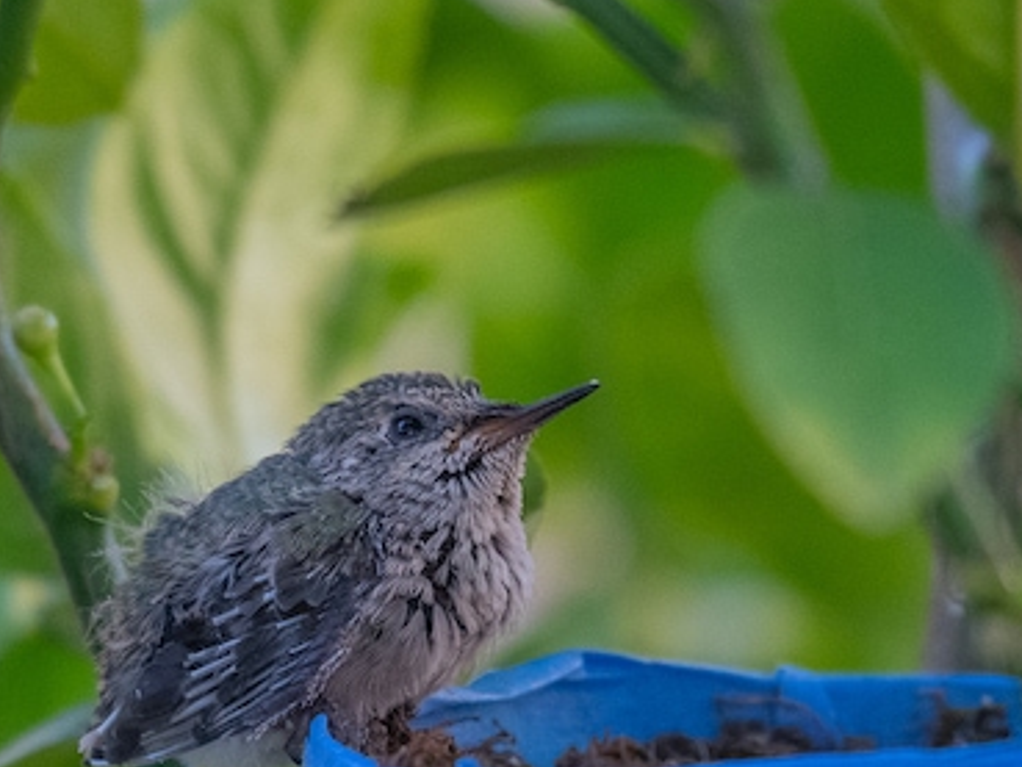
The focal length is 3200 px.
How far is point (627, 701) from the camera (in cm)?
43.8
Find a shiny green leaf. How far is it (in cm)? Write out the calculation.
Location: (859, 339)
Opposite edges: (763, 189), (945, 474)
Span in pixels = √((945 - 763)² + (474 - 189)²) = 338 px
Physical span ≈ 2.9 cm
Distance from the camera = focal length · physical span / span in pixels = 3200 · 2.9 / 338 = 27.5 cm
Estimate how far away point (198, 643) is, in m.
0.475
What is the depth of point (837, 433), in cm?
26.6
